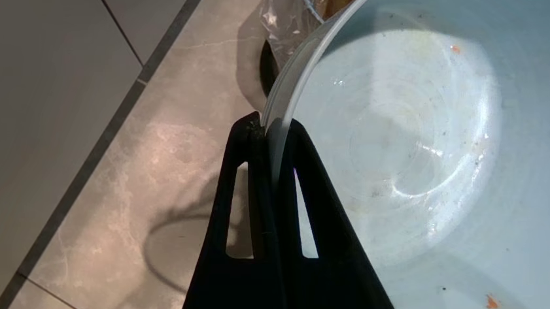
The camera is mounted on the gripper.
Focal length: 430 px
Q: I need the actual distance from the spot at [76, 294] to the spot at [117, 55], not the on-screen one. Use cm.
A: 38.4 centimeters
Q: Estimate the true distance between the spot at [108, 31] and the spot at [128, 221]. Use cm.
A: 32.5 centimeters
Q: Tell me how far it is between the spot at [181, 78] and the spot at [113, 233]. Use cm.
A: 27.9 centimeters
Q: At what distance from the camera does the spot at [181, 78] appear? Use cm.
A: 71.0 centimeters
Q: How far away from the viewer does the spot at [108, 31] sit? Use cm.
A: 44.7 centimeters
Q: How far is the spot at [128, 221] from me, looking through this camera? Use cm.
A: 65.8 centimeters
